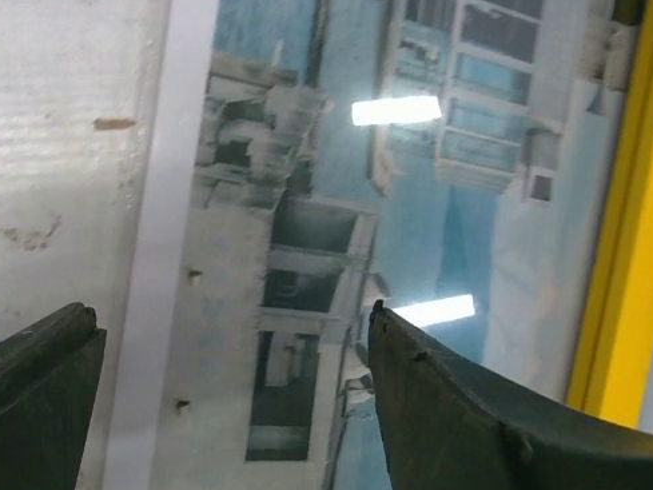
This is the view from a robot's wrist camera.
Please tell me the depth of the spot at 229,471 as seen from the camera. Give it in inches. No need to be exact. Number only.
7
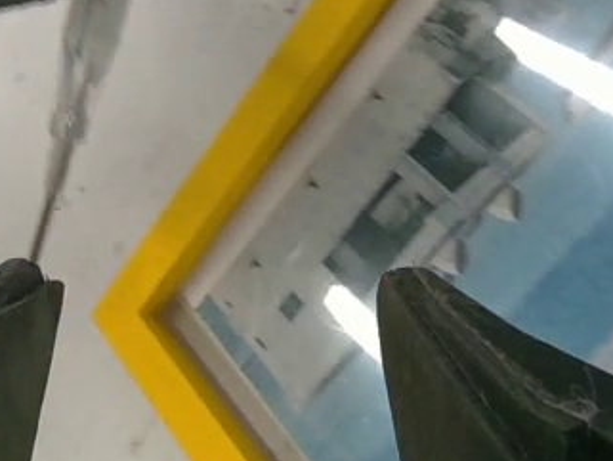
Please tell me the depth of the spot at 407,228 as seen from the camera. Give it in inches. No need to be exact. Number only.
12
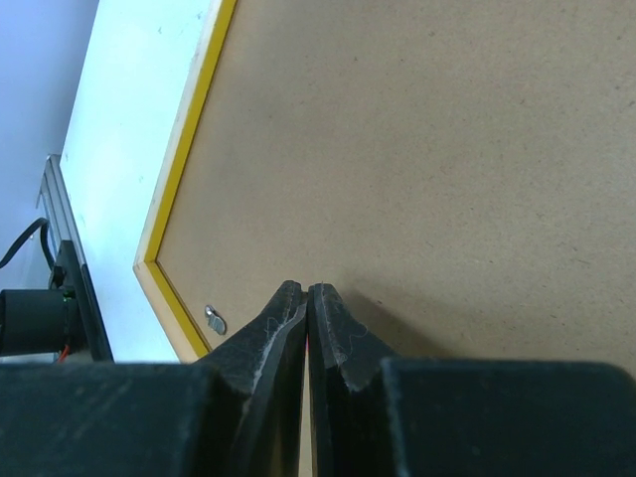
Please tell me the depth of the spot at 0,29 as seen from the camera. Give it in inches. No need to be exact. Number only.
20
